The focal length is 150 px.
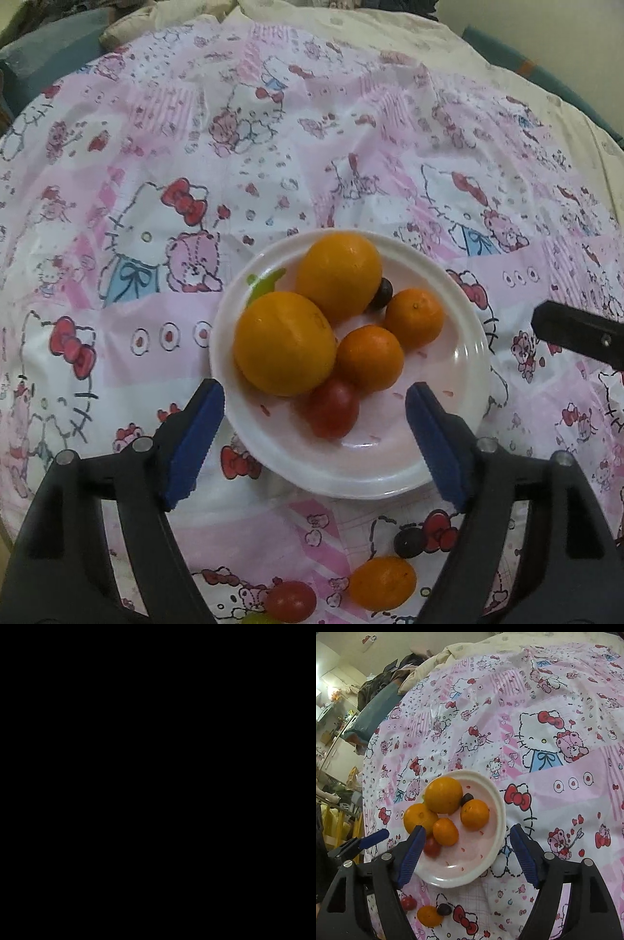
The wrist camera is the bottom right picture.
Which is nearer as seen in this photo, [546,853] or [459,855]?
[546,853]

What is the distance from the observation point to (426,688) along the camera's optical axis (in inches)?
19.87

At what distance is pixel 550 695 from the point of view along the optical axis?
22.7 cm

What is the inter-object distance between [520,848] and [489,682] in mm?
393

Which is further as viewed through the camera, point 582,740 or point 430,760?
point 430,760

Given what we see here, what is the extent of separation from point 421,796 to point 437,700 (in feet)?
1.091

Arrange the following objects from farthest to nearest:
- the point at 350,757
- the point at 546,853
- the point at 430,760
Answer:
the point at 350,757
the point at 430,760
the point at 546,853

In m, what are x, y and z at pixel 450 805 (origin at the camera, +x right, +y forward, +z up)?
(-0.031, 0.230, -0.031)

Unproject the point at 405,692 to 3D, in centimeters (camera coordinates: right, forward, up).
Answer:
(-34.5, 61.5, 50.7)

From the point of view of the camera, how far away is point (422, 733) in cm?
41.9

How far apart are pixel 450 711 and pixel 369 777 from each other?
0.355 meters

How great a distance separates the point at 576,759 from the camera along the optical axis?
0.163 metres

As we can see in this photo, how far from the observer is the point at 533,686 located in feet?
0.819

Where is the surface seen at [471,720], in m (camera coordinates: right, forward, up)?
(0.005, 0.306, 0.147)

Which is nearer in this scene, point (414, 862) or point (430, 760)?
point (414, 862)

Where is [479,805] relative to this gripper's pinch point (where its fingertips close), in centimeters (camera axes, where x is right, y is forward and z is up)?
(1.5, 7.6, 1.2)

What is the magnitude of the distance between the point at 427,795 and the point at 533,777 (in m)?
0.167

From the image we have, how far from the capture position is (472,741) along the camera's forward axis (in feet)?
0.940

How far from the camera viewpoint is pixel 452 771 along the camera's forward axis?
0.922ft

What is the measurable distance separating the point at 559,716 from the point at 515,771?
136 mm

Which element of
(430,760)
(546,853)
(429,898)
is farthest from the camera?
(430,760)

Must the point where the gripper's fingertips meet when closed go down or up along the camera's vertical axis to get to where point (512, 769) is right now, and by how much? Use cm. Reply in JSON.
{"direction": "up", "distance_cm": 6.6}

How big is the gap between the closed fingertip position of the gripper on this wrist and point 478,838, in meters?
0.092

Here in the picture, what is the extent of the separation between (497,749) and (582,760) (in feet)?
0.482

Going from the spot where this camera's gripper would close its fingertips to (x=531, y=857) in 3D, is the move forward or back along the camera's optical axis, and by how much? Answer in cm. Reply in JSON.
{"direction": "back", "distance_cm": 5.5}

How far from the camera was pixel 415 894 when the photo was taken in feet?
0.688

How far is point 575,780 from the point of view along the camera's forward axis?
0.156 m
